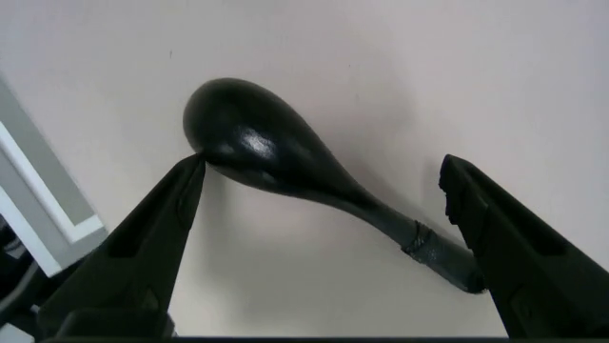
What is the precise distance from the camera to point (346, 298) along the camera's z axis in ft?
0.487

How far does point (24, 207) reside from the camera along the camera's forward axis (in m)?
0.357

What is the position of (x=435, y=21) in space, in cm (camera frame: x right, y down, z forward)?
(6.4, -7.1, 14.7)

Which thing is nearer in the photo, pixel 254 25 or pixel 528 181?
pixel 254 25

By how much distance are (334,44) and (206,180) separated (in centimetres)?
8.3

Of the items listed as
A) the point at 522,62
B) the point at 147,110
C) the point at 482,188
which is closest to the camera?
the point at 482,188

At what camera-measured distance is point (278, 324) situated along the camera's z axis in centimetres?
14.3

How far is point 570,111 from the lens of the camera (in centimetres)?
16.5

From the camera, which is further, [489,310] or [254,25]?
[489,310]

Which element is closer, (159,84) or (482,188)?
(482,188)

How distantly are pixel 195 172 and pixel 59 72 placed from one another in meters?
0.071

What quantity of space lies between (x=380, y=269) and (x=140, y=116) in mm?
128

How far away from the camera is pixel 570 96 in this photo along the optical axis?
0.164 metres

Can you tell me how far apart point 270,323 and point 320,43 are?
5.08 inches

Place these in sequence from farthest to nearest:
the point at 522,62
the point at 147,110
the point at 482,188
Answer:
the point at 522,62, the point at 147,110, the point at 482,188

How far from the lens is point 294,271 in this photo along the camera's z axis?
14.3cm

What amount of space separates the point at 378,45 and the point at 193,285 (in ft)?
0.446

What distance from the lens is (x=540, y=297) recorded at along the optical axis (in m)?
0.071

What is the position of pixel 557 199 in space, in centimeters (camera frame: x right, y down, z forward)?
(13.9, 1.6, 16.7)

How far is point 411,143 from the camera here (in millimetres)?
149

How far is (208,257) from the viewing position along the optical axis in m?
0.135

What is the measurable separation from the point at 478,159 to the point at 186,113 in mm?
140

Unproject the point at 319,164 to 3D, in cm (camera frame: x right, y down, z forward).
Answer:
(0.6, -0.2, 11.3)
